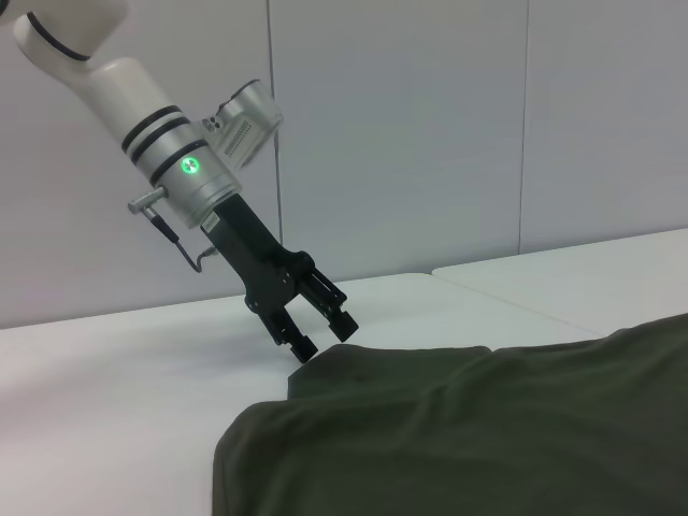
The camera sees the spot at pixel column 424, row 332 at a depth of 26 inches.
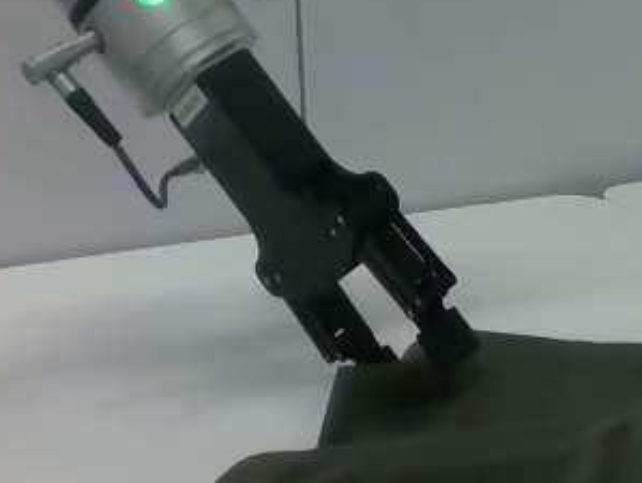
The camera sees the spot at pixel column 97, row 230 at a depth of 33 inches.
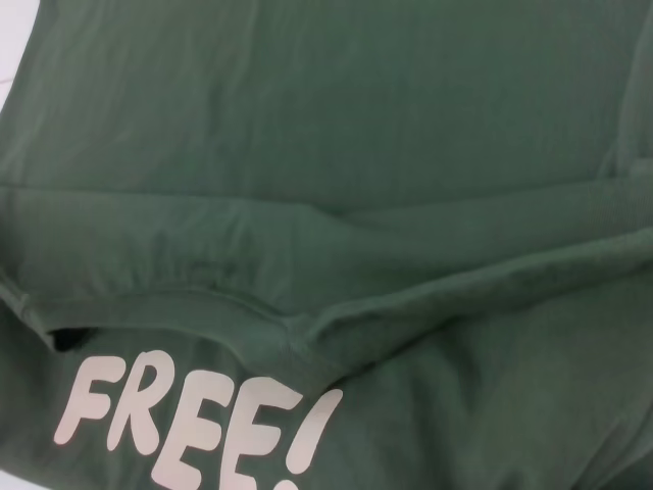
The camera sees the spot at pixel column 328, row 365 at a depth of 10 inches.
